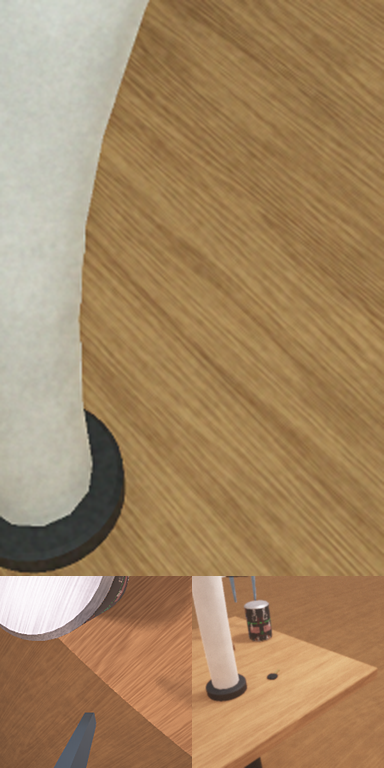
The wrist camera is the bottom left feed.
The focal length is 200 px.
- How far does pixel (132, 725) sit from pixel (2, 698), in millimeters?
- About 749 mm.
- Is the distance from the camera to pixel (140, 597) greater than the distance to pixel (132, 725)?
- No.
- need distance pixel (149, 682) to pixel (61, 736)
(in millimeters)
- About 984 mm.
